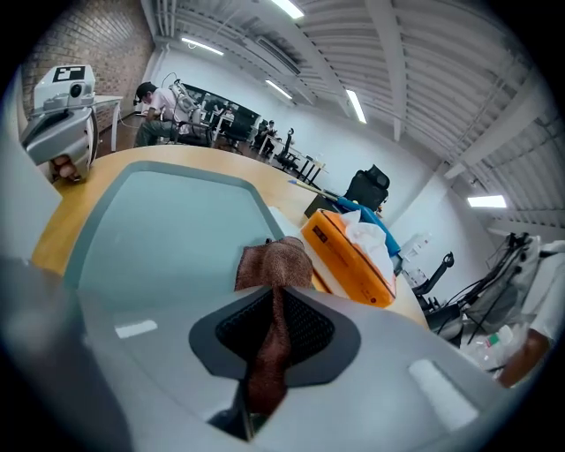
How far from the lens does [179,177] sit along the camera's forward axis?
20.4 centimetres

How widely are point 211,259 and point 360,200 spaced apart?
1.692 m

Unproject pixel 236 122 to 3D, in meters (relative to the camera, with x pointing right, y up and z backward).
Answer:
(-1.264, 2.798, -3.122)

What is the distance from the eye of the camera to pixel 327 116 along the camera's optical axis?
11.536 ft

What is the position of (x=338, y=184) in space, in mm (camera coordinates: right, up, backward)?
(1664, 1076, -3623)

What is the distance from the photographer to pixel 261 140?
12.634 ft

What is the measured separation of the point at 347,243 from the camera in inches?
6.27

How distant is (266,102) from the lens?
3.862 meters

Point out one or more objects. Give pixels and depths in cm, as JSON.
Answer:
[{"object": "tray", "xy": [168, 221], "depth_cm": 13.5}, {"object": "cloth", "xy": [275, 263], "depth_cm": 11.8}]

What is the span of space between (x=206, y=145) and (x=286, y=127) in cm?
395.2

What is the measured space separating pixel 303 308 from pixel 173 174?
0.285m

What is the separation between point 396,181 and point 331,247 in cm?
406.0

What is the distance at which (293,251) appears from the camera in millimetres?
129

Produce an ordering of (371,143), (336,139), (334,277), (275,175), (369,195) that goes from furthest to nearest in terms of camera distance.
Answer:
(336,139)
(371,143)
(369,195)
(275,175)
(334,277)

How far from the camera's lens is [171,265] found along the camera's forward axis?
0.343 ft

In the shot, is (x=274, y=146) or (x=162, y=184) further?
(x=274, y=146)

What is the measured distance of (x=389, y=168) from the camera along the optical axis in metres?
2.807
